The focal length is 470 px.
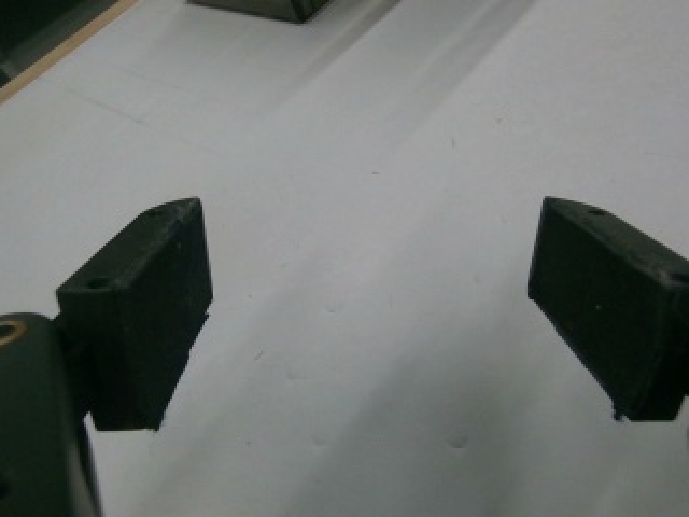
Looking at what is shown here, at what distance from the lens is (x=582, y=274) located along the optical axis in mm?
92

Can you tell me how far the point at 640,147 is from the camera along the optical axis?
150 millimetres

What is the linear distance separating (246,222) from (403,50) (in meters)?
0.113

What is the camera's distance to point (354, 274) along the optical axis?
0.155 meters

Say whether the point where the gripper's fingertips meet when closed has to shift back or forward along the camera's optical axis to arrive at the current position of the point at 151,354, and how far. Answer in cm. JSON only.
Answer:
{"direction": "back", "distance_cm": 2.6}

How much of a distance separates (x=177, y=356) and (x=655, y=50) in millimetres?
195

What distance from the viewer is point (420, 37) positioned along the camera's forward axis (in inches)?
8.75

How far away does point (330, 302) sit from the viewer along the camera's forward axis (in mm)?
152

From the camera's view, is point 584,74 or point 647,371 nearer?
point 647,371

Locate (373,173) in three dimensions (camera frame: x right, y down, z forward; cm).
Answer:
(1.1, -3.3, 17.9)

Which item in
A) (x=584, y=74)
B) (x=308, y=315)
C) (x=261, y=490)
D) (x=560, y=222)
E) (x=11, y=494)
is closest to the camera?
(x=11, y=494)

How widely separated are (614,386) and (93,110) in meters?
0.302

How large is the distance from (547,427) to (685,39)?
0.513 feet

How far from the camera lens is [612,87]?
0.168 m

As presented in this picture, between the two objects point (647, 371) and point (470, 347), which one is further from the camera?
point (470, 347)

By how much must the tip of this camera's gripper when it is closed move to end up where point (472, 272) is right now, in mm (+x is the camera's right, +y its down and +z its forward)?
(34, 9, 35)

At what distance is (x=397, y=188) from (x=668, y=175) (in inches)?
3.36

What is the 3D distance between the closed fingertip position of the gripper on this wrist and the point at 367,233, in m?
0.056

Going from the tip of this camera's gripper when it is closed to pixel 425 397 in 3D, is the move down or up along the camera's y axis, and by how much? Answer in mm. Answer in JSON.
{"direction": "down", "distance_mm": 42}

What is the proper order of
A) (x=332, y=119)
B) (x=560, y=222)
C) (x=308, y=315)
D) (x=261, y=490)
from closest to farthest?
(x=560, y=222)
(x=261, y=490)
(x=308, y=315)
(x=332, y=119)

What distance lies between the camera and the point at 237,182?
0.659 ft

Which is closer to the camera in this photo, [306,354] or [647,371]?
[647,371]

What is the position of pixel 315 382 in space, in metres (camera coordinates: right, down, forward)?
(-0.009, 0.036, 0.137)

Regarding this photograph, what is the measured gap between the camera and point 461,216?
15.6 centimetres

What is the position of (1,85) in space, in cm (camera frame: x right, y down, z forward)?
(-96.6, -48.8, 130.9)

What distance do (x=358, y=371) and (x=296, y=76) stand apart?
0.162 m

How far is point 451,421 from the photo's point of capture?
12.0 centimetres
